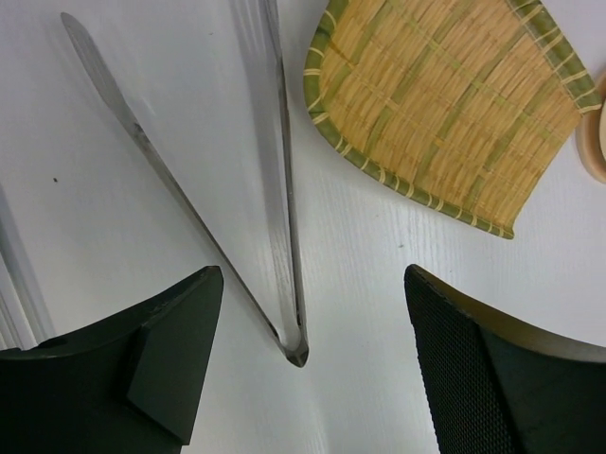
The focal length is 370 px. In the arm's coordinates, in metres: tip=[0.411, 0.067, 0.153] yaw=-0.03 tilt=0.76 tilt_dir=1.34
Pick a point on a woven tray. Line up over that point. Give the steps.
Woven tray: at (451, 99)
Spot straight below the gripper: (278, 230)
Offset right in the picture ≈ 0.130 m
Offset up in the picture ≈ 0.098 m
Picture right, in the arm's axes = (cos(yaw), sin(yaw)) = (cos(-0.03), sin(-0.03)) = (1.000, -0.030)
Picture up, in the arm's axes = (-sin(yaw), cos(yaw)) = (0.030, 1.000)
Move = offset right × picture right + offset up × picture up = 0.130 × (1.000, -0.030) + 0.098 × (0.030, 1.000) = (0.133, 0.094) m
Goal = tip + move = (0.411, 0.067) + (0.133, 0.094) = (0.544, 0.161) m
Length of the move = √(0.133² + 0.094²) = 0.163 m
Lined up before moving (within 0.02 m)? 0.163 ≥ 0.02, so no
